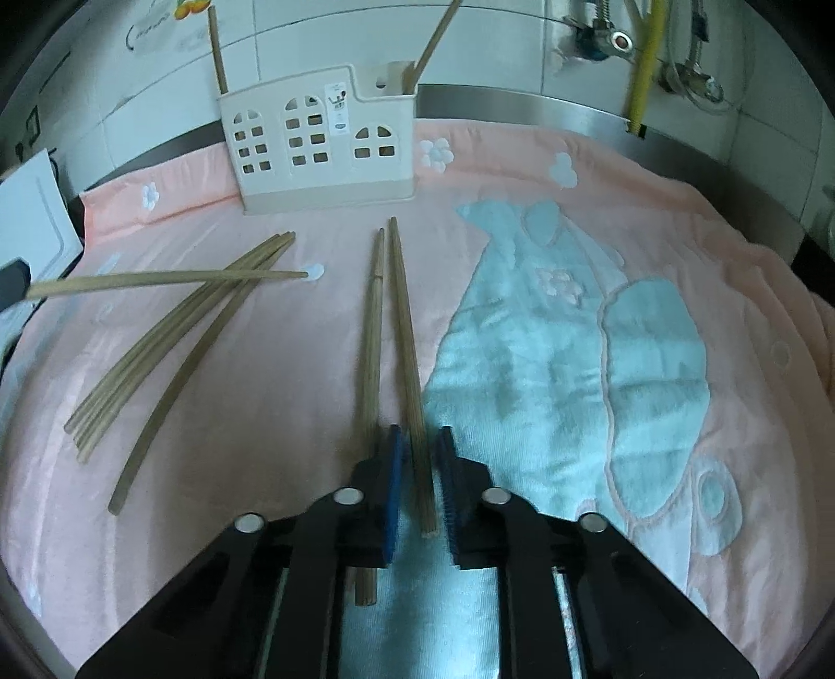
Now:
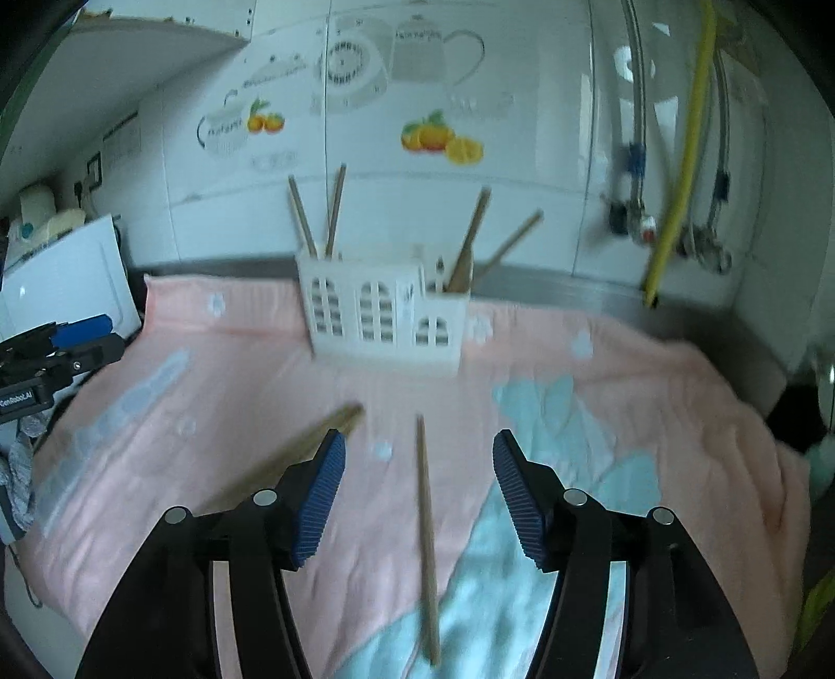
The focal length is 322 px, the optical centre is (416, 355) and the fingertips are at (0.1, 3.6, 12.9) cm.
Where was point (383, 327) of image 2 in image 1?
[315, 147]
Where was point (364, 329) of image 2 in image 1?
[293, 155]
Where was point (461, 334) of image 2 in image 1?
[410, 142]
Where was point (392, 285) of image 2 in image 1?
[320, 94]
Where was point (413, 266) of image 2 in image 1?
[342, 68]
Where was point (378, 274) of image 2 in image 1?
[303, 87]
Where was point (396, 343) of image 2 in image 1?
[333, 164]
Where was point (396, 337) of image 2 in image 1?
[332, 156]
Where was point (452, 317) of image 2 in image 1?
[397, 123]
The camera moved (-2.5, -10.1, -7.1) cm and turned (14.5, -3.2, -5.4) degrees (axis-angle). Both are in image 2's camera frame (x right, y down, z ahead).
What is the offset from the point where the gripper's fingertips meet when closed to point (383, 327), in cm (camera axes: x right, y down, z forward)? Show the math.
Same point in image 1: (315, 147)
Lens distortion: too large to triangulate
Depth by eye ~ 35.4 cm
Right of the camera = (x - centre x) * depth / focal length = (383 - 416) * 35.4 / 322 = -3.6 cm
Down from the camera = (y - centre y) * depth / focal length = (327 - 355) * 35.4 / 322 = -3.1 cm
Offset = (right, down, depth) - fingertips = (-3.6, -3.1, 35.4) - (0.1, 3.6, 12.9) = (-3.7, -6.7, 22.5) cm
Would closing now pinch that exact spot? no
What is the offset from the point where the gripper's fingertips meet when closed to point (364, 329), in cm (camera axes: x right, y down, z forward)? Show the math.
Same point in image 1: (293, 155)
Lens distortion: too large to triangulate
Depth by eye ~ 36.0 cm
Right of the camera = (x - centre x) * depth / focal length = (364 - 416) * 36.0 / 322 = -5.8 cm
Down from the camera = (y - centre y) * depth / focal length = (329 - 355) * 36.0 / 322 = -2.9 cm
Offset = (right, down, depth) - fingertips = (-5.8, -2.9, 36.0) - (0.1, 3.6, 12.9) = (-5.9, -6.5, 23.1) cm
Would closing now pinch that exact spot? no
